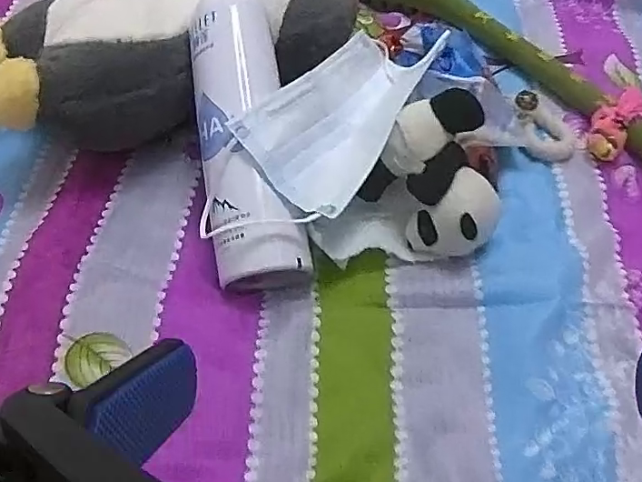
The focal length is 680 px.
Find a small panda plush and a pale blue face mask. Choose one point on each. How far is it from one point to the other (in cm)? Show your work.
Small panda plush: at (457, 215), depth: about 43.3 cm
Pale blue face mask: at (316, 137), depth: about 44.0 cm
Difference across the image: about 10.4 cm
Depth difference = 44.0 - 43.3 = 0.7 cm
Distance = sqrt(difference across the image^2 + depth difference^2) = sqrt(10.4^2 + 0.7^2) = 10.4 cm
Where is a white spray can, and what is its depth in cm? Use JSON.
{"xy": [261, 247], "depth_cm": 39.6}
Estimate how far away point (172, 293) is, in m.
0.403
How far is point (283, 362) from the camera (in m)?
0.384
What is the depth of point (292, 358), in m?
0.387
